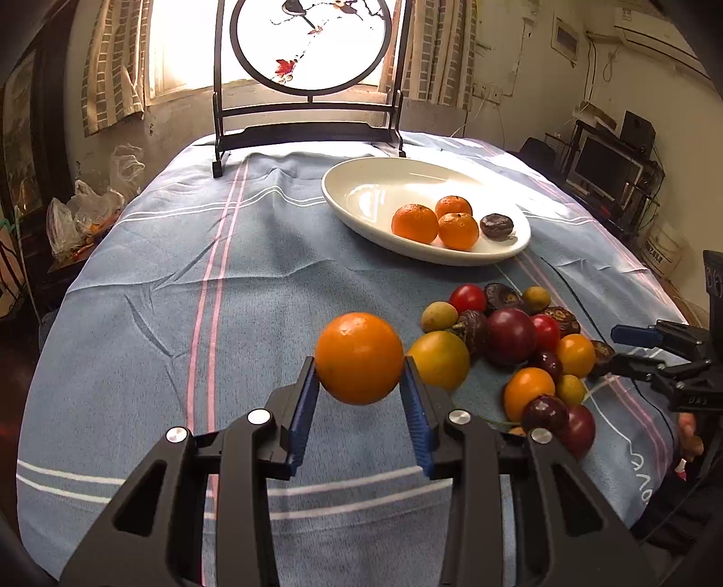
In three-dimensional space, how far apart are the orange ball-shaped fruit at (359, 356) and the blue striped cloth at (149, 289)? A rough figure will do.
~209 mm
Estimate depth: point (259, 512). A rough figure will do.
~44 mm
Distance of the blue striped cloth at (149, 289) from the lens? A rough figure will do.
~195 mm
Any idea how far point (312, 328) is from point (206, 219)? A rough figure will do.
~204 mm
